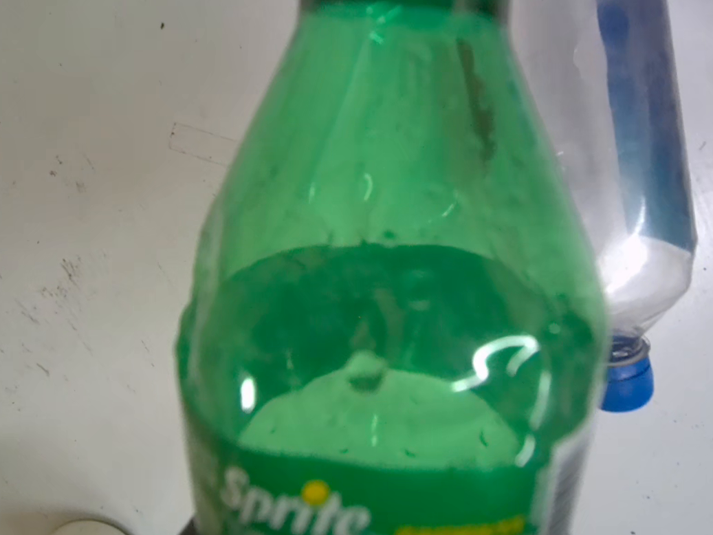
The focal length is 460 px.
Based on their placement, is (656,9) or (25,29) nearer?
(656,9)

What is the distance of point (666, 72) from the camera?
14.9cm

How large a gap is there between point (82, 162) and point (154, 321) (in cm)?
7.9

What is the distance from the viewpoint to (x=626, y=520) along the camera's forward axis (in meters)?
0.25

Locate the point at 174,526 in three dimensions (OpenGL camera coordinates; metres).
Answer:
(-0.100, -0.133, -0.266)

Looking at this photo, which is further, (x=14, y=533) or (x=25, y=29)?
(x=14, y=533)

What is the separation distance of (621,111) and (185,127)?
0.596 feet

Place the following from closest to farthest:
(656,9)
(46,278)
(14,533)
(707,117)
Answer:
1. (656,9)
2. (707,117)
3. (46,278)
4. (14,533)

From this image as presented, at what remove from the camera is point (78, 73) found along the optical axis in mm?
212

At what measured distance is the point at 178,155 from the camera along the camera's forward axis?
8.59 inches

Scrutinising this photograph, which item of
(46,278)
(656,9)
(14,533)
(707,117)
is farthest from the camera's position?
(14,533)

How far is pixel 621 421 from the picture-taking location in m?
0.24

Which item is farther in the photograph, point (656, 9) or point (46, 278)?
point (46, 278)

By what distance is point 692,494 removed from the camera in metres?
0.25

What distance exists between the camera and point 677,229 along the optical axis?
0.16m

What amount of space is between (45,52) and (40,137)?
36 millimetres

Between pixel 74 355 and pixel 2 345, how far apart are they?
3.7 cm

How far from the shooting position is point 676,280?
16.0 centimetres

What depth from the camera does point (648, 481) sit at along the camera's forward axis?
0.812 feet

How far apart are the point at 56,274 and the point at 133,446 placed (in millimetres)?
94

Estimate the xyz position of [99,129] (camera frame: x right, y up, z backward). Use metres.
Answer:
(-0.120, 0.061, -0.217)

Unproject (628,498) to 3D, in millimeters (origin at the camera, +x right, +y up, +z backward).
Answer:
(148, -117, -250)

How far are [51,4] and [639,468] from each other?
1.178 ft
